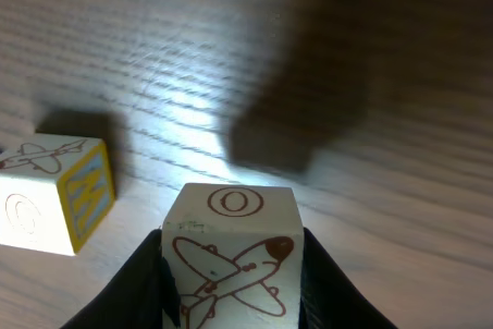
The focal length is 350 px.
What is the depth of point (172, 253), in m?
0.080
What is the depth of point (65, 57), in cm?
11.9
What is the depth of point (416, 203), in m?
0.115
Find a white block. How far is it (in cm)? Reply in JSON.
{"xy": [44, 183], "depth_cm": 10.7}
